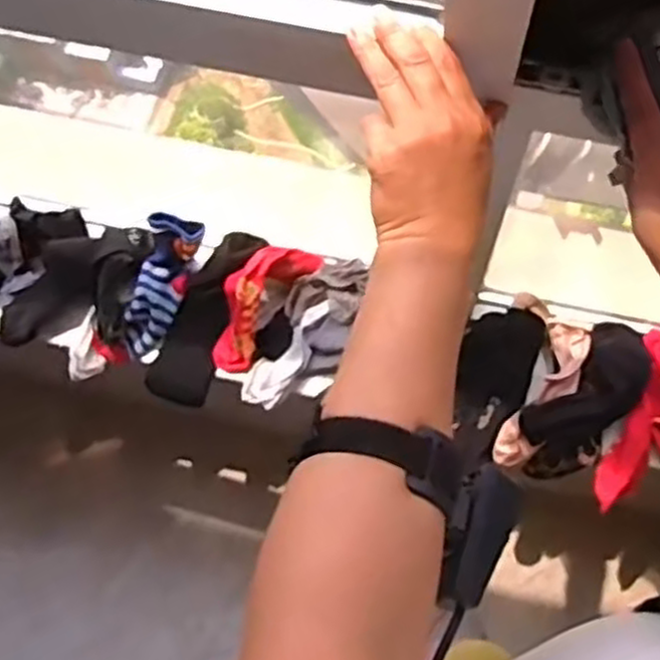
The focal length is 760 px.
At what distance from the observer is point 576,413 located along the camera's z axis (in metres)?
0.925

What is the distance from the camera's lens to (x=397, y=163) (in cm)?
43.0

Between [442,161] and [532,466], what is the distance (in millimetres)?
631

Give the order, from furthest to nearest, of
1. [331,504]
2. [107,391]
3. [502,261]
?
[107,391] > [502,261] > [331,504]

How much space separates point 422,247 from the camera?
0.431 m

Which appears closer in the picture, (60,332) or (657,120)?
(657,120)

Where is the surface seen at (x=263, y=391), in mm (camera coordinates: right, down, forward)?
(-76, 71, 972)

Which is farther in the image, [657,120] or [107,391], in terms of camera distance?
[107,391]

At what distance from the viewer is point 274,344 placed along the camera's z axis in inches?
38.71

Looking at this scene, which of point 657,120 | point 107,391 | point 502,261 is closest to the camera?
point 657,120

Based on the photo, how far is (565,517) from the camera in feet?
4.384

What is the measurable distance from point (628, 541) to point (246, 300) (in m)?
0.826

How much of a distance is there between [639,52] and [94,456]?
4.019ft

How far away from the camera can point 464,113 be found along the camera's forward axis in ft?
1.419

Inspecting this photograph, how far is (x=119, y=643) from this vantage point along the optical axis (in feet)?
4.639

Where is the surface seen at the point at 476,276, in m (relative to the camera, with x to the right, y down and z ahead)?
(0.196, -0.073, 0.978)

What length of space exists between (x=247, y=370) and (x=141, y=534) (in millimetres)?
569

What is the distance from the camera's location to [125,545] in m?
1.426

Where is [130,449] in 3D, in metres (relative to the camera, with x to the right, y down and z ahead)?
(-0.345, 0.204, 1.434)

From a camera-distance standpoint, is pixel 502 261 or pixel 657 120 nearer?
pixel 657 120

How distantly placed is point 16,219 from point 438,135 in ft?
2.459

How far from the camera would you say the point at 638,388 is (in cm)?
90.5

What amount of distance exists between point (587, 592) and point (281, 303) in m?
0.787
